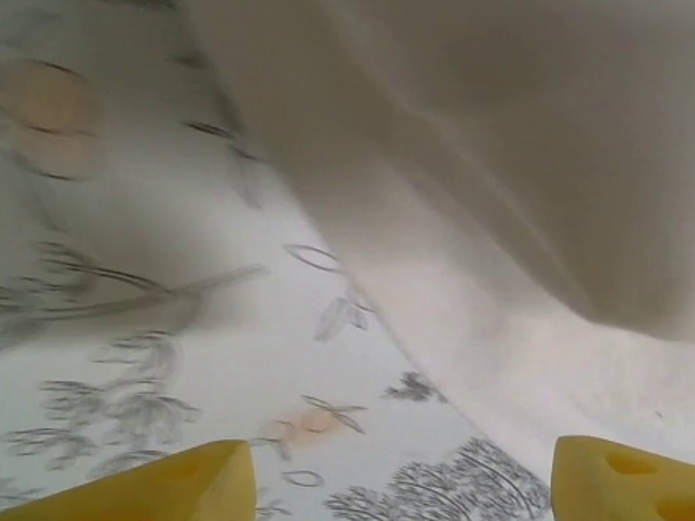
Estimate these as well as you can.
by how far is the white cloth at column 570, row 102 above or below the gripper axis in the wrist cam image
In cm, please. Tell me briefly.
Looks like 4.7 cm up.

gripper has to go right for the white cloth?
Yes

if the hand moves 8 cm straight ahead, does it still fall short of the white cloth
No

